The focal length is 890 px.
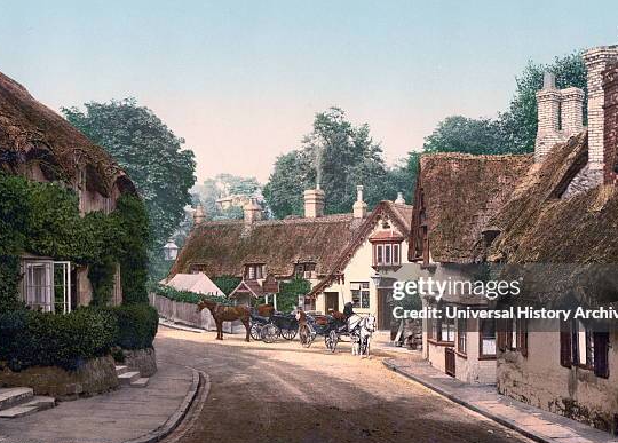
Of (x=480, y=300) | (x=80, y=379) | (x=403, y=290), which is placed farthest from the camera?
(x=403, y=290)

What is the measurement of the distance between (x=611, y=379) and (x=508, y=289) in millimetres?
6518

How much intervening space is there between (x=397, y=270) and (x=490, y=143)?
18176 mm

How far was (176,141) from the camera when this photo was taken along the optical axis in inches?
2507

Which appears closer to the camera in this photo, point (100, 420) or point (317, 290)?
point (100, 420)

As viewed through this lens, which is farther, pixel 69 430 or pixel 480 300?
pixel 480 300

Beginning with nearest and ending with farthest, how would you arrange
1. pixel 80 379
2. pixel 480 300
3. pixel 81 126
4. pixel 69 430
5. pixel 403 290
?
pixel 69 430 < pixel 80 379 < pixel 480 300 < pixel 403 290 < pixel 81 126

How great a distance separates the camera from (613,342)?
16.6m

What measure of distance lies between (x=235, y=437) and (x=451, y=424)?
482 cm

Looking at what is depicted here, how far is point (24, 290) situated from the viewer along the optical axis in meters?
21.3

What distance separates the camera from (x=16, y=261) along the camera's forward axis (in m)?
20.4

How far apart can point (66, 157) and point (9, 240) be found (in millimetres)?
4599

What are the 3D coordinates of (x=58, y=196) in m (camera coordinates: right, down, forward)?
(-6.19, -0.62, 22.17)

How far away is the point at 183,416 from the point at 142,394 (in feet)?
10.8

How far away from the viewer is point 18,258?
67.2 feet

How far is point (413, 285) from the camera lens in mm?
39711

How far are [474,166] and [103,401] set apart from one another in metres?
18.7

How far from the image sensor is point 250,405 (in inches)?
813

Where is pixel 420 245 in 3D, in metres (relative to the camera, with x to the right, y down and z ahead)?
(4.34, 0.93, 34.76)

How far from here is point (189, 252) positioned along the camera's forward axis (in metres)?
61.9

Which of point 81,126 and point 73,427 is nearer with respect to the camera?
point 73,427

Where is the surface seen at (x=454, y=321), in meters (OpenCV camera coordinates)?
(4.55, 3.11, 27.89)

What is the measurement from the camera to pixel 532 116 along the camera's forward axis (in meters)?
59.1
